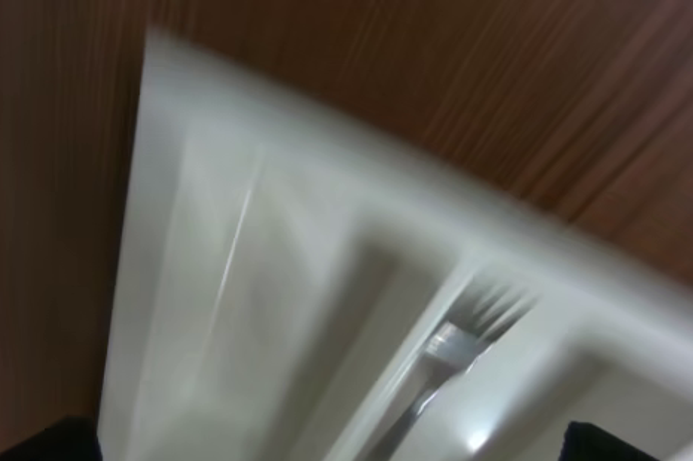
Given that the fork at (x=440, y=371) won't move, must the tray at (x=197, y=298) go left or right to reach it? Answer: right
In the image, should the fork at (x=440, y=371) move up or down to reach the tray at (x=197, y=298)? Answer: up
